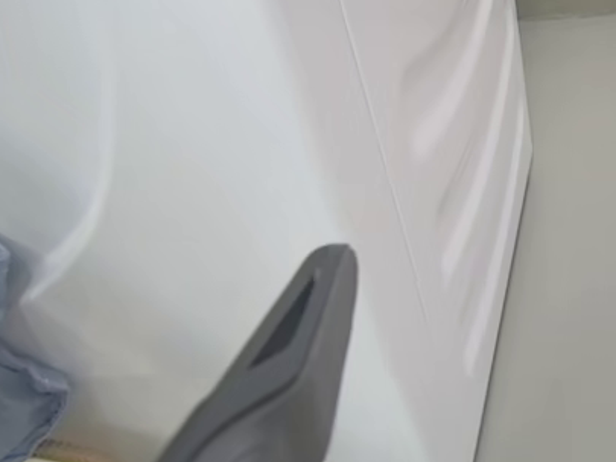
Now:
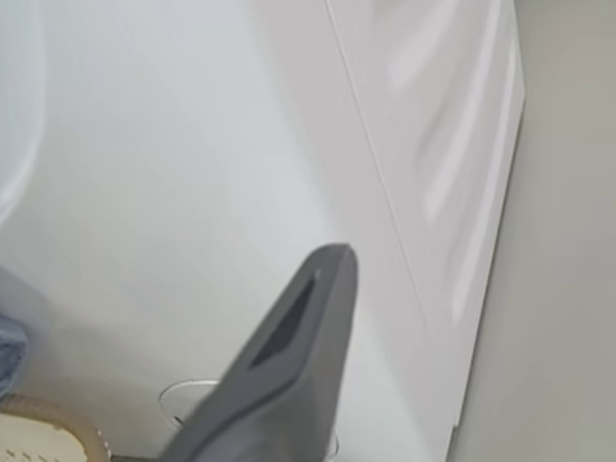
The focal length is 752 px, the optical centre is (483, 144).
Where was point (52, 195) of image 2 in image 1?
[106, 255]
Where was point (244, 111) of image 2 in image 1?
[289, 185]
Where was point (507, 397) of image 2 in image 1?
[516, 447]
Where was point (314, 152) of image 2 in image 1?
[349, 221]
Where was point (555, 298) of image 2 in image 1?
[562, 350]
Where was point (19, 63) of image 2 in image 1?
[85, 138]
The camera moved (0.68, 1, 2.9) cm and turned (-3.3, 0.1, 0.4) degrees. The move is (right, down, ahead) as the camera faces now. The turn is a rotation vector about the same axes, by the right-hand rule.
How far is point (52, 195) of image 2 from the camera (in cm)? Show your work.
Same point in image 1: (106, 255)
Lens distortion: small
With the camera's turn undone = (106, 255) rotated by (3.3, -0.1, -0.4) degrees = (108, 214)
Shift in x = 108 - 52 = 56 px
Pixels from centre = 108 - 483 = -375 px
Depth = (focal length * move right - pixels from centre * move ahead) / shift = (752 * 0.68 - (-375) * 2.9) / 56 = (511.36 - (-1087.5)) / 56 = 1598.86 / 56 = 28.6 cm
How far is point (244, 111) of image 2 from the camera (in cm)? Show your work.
Same point in image 1: (289, 185)
Lens distortion: small
With the camera's turn undone = (289, 185) rotated by (3.3, -0.1, -0.4) degrees = (288, 143)
Shift in x = 288 - 244 = 44 px
Pixels from centre = 288 - 483 = -195 px
Depth = (focal length * move right - pixels from centre * move ahead) / shift = (752 * 0.68 - (-195) * 2.9) / 44 = (511.36 - (-565.5)) / 44 = 1076.86 / 44 = 24.5 cm
